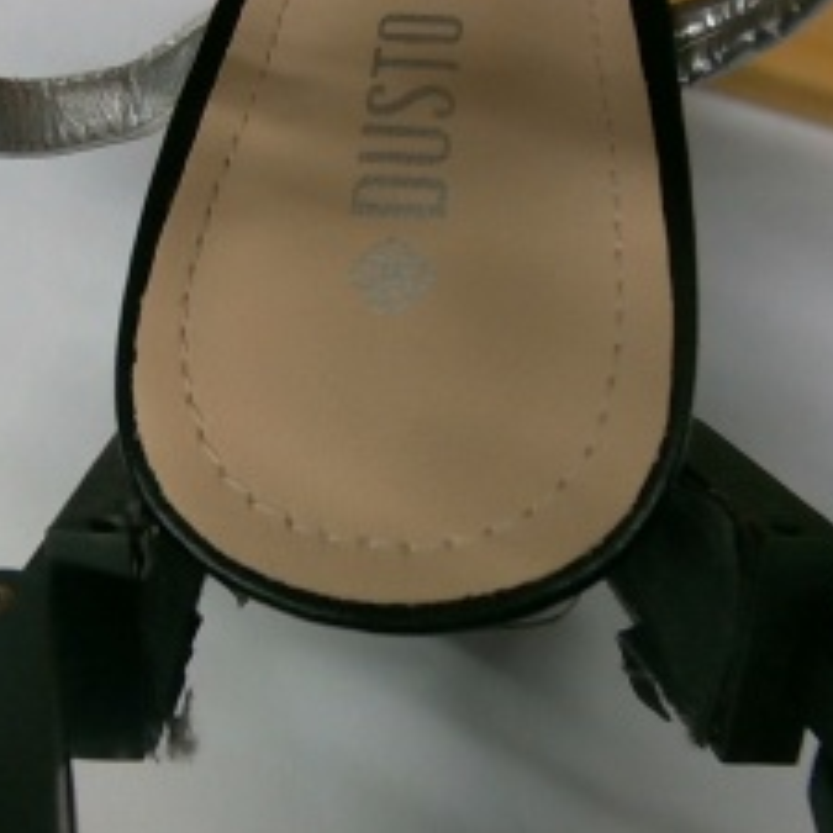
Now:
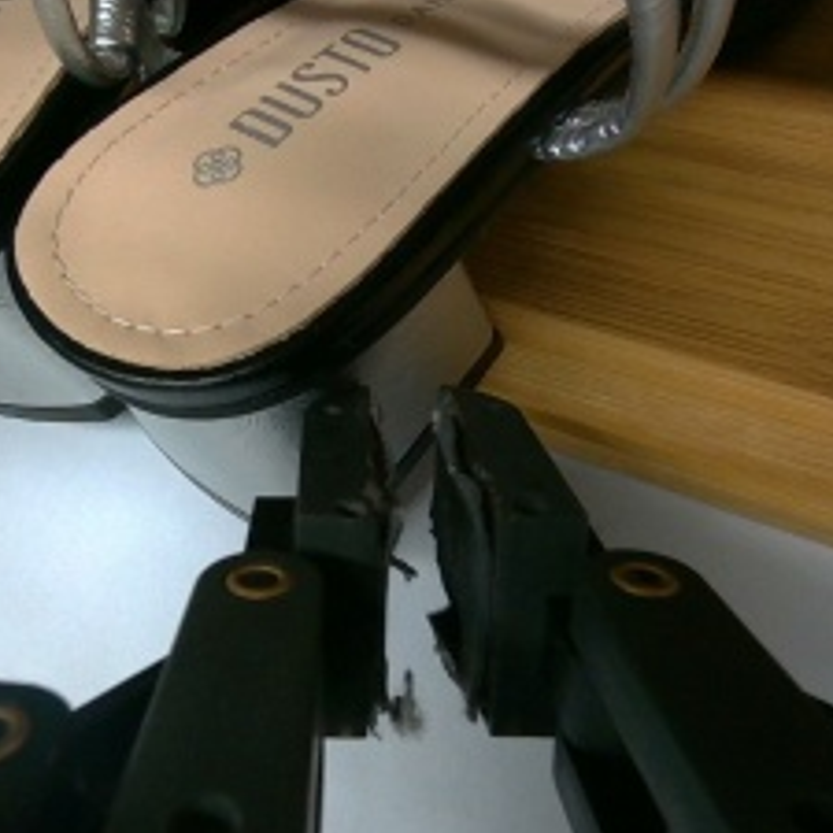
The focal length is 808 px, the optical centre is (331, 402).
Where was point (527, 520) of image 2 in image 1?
on the gripper
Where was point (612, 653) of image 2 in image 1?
on the gripper
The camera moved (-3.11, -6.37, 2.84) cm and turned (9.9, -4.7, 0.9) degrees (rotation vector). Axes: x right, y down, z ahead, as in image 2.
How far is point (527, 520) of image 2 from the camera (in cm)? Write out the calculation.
Match in image 1: it moves with the camera, so can't triangulate
Depth by eye: about 7.5 cm
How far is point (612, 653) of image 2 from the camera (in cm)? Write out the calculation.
Match in image 1: it moves with the camera, so can't triangulate
Depth by eye: about 6.4 cm
